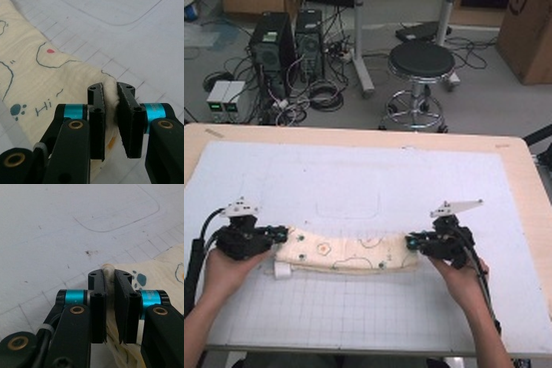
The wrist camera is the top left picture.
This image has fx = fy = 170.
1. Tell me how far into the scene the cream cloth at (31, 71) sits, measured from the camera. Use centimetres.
18.2
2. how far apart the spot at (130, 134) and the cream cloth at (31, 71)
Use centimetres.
13.9
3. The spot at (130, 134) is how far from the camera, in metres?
0.077
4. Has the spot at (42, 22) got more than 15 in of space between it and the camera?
no
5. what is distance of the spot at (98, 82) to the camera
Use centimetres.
11.7
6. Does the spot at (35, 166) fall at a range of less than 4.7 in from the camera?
yes
